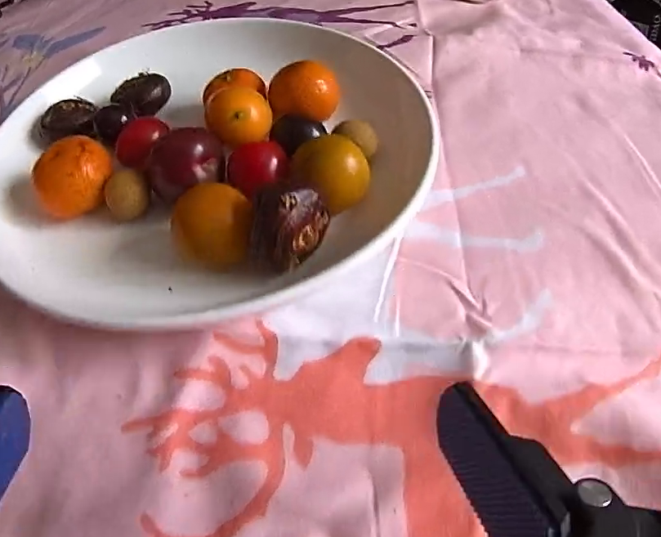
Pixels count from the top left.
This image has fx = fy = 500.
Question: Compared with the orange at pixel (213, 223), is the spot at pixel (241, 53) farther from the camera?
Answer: yes

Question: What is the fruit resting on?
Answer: The fruit is on a white plate.

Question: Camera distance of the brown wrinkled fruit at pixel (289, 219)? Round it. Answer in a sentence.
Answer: The brown wrinkled fruit at pixel (289, 219) sits about 20 centimetres away.

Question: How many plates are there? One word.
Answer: One

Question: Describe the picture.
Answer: A dish of assorted round fruit sits on a pink cloth with animal prints, with parts of a gripper visible at the bottom edges.

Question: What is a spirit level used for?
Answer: A spirit level is used to check whether a surface is perfectly horizontal or vertical.

